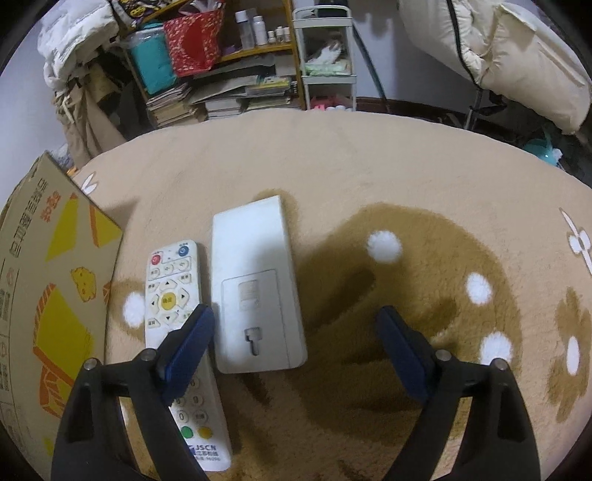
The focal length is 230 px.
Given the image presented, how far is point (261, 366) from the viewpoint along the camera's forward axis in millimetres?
102

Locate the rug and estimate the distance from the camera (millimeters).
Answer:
[370, 177], 168 millimeters

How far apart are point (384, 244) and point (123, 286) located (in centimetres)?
19.7

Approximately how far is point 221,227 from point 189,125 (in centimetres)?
22.9

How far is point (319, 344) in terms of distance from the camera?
0.114m

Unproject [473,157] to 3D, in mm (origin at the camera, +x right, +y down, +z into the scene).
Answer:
(194, -96, 178)

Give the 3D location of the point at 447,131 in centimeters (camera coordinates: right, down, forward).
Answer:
(19.2, -14.4, 21.2)

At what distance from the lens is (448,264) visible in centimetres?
12.2

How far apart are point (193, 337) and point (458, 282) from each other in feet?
0.491

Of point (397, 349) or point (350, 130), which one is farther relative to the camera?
point (350, 130)

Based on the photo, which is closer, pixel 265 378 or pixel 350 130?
pixel 265 378

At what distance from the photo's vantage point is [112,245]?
0.152 meters

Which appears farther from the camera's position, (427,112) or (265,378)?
(427,112)

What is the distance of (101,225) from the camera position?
0.139 m

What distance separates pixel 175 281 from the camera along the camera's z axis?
0.128m

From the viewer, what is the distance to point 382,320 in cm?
9.8

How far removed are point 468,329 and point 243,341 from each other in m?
0.130

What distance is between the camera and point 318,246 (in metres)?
0.143
